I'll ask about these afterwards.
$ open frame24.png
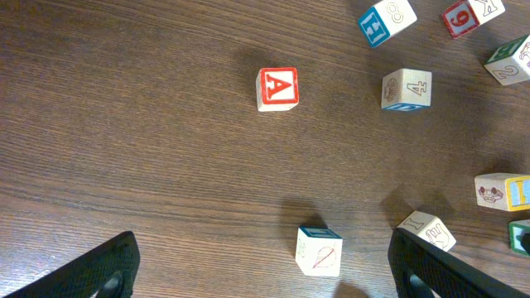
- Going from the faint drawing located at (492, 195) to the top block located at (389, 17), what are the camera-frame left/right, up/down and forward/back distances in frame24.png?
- 111 mm to the left, 158 mm up, 25 mm back
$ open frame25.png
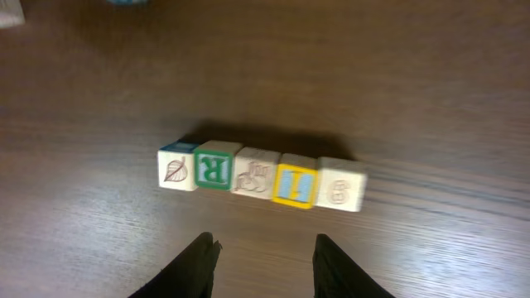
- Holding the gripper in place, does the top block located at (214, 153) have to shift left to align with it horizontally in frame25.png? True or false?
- false
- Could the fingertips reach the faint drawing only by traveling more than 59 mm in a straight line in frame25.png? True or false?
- true
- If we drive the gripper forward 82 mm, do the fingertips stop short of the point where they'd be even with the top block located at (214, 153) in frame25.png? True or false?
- true
